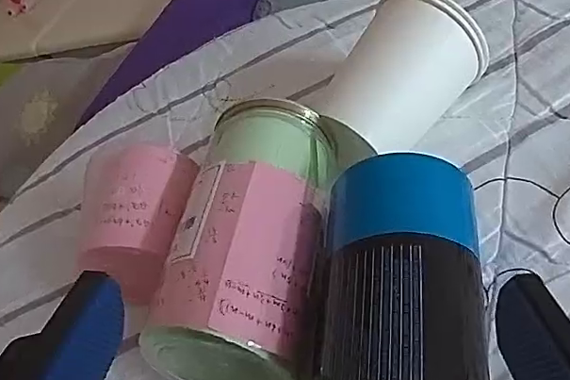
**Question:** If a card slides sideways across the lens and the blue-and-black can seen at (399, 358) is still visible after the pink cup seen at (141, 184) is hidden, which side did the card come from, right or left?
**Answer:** left

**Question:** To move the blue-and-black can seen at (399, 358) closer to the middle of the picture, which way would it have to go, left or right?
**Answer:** left

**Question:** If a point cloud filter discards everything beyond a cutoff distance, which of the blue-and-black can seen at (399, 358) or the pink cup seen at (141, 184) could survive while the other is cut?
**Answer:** the blue-and-black can

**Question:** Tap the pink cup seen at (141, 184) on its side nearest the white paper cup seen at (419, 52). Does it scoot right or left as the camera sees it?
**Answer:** left

